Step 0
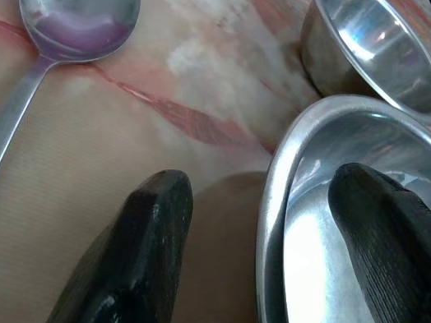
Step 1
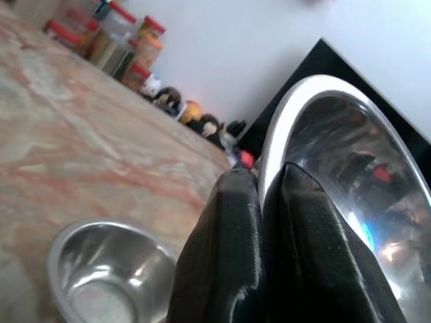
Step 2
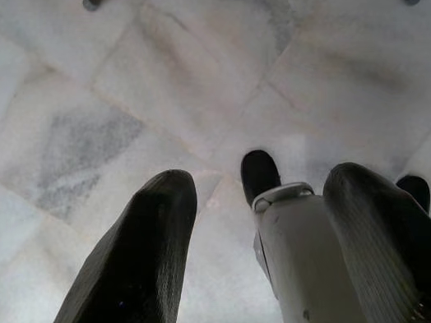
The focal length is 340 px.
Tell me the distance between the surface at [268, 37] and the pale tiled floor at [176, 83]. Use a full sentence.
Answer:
The Euclidean distance from the surface at [268, 37] to the pale tiled floor at [176, 83] measures 200 mm.
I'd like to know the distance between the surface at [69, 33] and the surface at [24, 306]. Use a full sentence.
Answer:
The segment joining the surface at [69, 33] and the surface at [24, 306] has a length of 551 mm.
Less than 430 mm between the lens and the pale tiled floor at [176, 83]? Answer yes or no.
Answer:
No.
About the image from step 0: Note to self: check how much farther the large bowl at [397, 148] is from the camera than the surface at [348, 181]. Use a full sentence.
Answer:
The distance from the camera to the large bowl at [397, 148] exceeds that to the surface at [348, 181] by 63 mm.
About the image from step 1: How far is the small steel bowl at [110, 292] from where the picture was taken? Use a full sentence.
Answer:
Looking through the camera, the small steel bowl at [110, 292] is about 270 mm away.
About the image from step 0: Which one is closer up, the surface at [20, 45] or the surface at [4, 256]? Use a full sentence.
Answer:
Comparing the surface at [20, 45] and the surface at [4, 256], the smaller distance from the camera belongs to the surface at [4, 256].
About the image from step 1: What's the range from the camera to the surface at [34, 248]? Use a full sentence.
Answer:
The distance between the lens and the surface at [34, 248] is 273 mm.
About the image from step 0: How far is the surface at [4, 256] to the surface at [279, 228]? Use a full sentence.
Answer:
Taking depth into account, the surface at [4, 256] and the surface at [279, 228] are 72 mm apart.
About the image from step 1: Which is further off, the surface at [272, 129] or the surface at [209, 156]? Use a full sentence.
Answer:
Between the surface at [272, 129] and the surface at [209, 156], the more distant from the lens is the surface at [209, 156].
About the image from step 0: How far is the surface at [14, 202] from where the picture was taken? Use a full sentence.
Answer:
From the look of it, the surface at [14, 202] is 97 mm from the camera.
